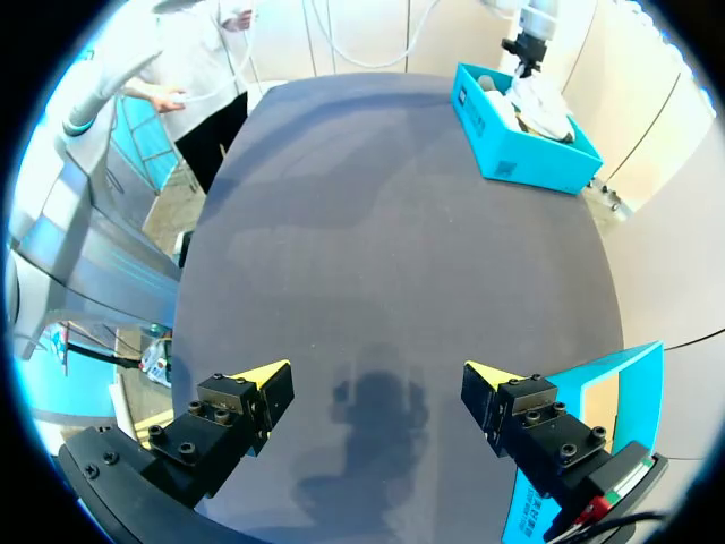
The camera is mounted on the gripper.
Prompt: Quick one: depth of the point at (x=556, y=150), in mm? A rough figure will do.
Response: 325 mm

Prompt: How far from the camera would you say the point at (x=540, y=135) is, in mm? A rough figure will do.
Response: 391 mm

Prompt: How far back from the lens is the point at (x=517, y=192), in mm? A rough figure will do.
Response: 435 mm

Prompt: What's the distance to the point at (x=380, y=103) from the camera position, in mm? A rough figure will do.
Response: 548 mm

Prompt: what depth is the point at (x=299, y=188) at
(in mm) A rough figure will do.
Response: 439 mm

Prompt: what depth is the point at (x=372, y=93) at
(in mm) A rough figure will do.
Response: 572 mm

